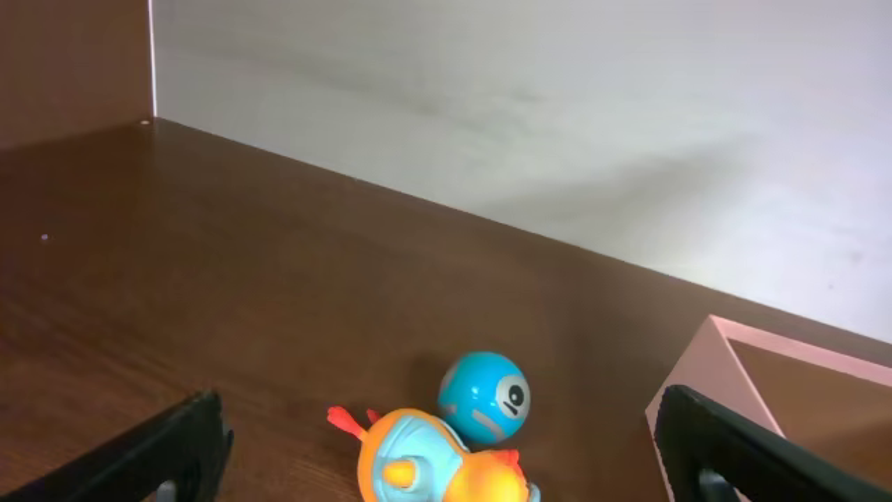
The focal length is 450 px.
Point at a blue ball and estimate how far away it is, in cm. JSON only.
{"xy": [484, 389], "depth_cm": 27.2}
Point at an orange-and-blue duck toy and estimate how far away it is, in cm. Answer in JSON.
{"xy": [420, 467], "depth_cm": 22.0}
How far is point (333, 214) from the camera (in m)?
0.535
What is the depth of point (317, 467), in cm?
25.9
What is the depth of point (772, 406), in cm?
32.7
